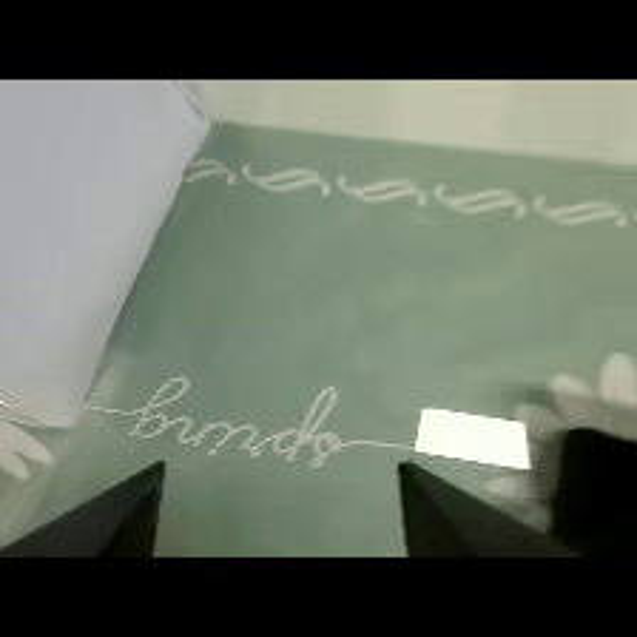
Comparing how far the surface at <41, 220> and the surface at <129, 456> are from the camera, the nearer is the surface at <41, 220>.
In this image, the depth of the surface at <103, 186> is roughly 10.1 in.
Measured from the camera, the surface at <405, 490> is 7.4 in away.
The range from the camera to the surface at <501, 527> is 5.7 in.
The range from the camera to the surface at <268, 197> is 9.9 in.
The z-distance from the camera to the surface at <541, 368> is 10.5 in.
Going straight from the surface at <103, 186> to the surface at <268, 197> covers 2.6 in.
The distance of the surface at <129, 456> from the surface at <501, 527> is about 8.4 in.
